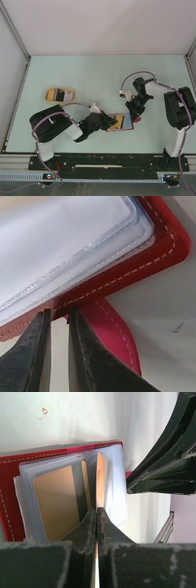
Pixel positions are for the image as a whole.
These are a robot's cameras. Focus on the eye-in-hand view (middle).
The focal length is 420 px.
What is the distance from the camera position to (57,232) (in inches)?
4.65

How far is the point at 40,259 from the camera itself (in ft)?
0.413

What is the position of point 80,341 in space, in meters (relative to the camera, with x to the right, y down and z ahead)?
(-0.005, 0.012, 0.111)

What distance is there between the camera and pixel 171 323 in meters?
0.138

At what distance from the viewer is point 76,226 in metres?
0.114

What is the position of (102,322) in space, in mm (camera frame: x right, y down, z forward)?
(1, 9, 142)

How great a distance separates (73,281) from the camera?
0.415 ft

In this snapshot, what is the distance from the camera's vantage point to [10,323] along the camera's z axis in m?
0.153

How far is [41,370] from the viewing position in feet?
0.309

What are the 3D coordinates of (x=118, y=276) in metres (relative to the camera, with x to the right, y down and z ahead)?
(0.006, -0.005, 0.127)

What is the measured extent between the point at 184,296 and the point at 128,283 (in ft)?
0.056

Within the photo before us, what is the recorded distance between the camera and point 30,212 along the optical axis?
0.118m

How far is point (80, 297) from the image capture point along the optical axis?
136 millimetres
